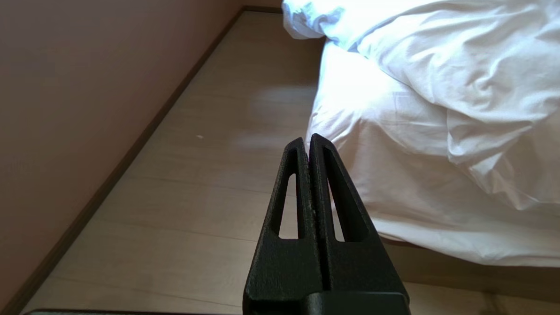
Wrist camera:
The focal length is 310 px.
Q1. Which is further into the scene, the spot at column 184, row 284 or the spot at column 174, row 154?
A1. the spot at column 174, row 154

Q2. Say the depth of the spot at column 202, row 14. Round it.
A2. 166 cm

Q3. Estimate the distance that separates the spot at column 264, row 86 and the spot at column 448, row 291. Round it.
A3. 114 cm

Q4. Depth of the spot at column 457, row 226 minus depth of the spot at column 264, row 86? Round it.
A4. -95 cm

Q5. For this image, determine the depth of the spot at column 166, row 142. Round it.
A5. 124 cm

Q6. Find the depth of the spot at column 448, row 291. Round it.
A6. 81 cm

